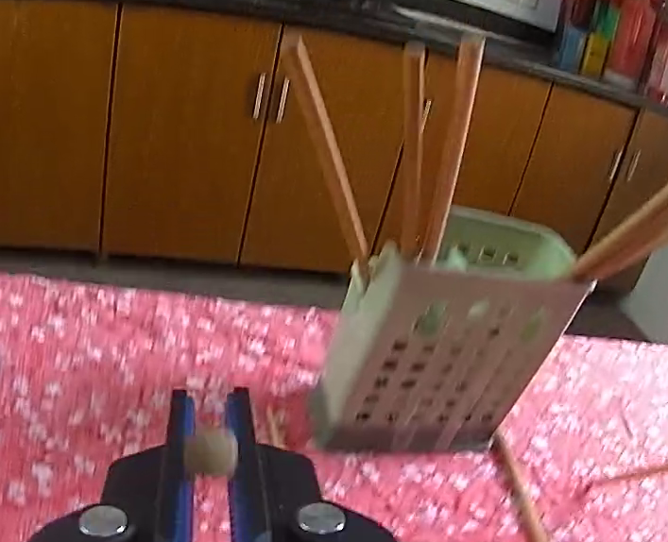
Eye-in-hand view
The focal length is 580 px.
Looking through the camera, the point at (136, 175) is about 1323 millimeters away.
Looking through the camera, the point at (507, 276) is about 281 millimeters away.
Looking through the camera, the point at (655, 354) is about 556 millimeters away.
